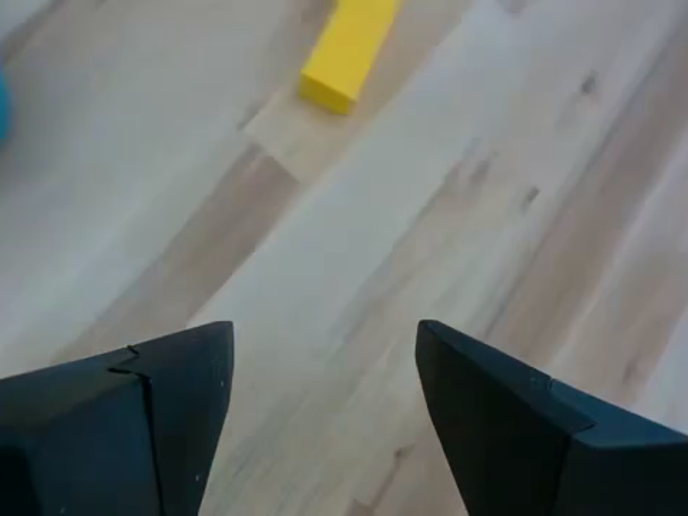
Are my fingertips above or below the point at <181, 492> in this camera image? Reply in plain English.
In the camera image, the fingertips are above the point at <181, 492>.
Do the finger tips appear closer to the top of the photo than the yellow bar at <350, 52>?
No.
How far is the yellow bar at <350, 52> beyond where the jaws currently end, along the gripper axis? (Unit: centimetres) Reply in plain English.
Looks like 11.9 centimetres.
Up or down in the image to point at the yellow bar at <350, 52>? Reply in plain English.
Go up.
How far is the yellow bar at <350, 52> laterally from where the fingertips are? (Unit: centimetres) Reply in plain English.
Around 1.8 centimetres right.
